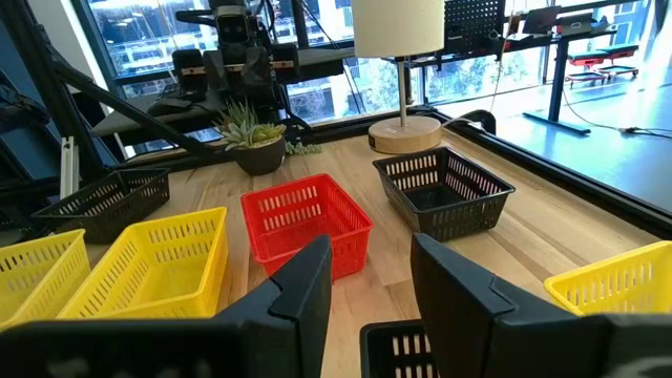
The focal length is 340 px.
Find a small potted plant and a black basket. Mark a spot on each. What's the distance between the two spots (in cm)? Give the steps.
Small potted plant: at (253, 140), depth ~ 60.0 cm
Black basket: at (446, 194), depth ~ 47.0 cm
Offset across the image ~ 31.5 cm
Depth offset = 60.0 - 47.0 = 13.0 cm
Straight-line distance = sqrt(offset across the image**2 + depth offset**2) = sqrt(31.5**2 + 13.0**2) = 34.1 cm
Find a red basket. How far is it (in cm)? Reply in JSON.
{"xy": [305, 209], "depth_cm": 44.8}
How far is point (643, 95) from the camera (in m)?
3.425
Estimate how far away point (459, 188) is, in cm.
46.5
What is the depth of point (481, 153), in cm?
58.7
